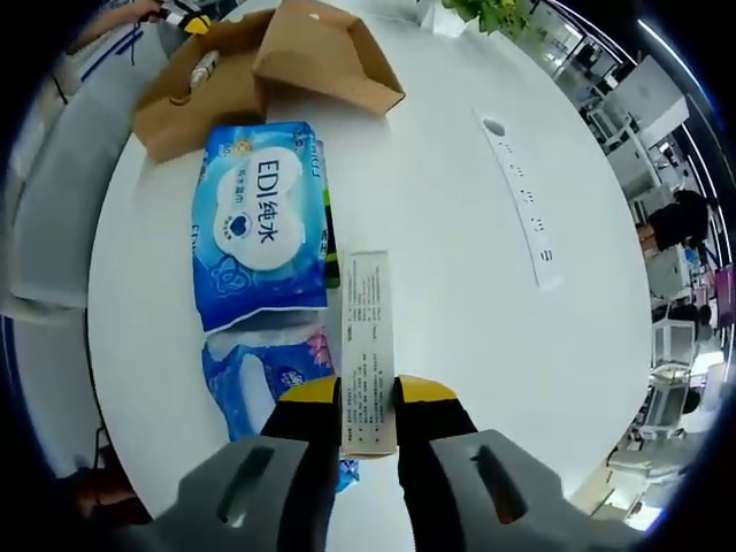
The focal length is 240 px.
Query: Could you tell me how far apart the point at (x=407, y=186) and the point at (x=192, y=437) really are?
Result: 33.4 cm
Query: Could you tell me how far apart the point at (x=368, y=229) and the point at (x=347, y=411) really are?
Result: 15.5 cm
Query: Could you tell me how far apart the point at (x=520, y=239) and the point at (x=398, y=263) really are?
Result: 16.0 cm
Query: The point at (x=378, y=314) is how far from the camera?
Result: 13.4 cm
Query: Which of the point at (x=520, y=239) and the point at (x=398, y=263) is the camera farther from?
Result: The point at (x=520, y=239)
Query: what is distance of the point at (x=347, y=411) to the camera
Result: 10.4 cm
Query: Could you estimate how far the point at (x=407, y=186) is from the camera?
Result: 23.5 cm
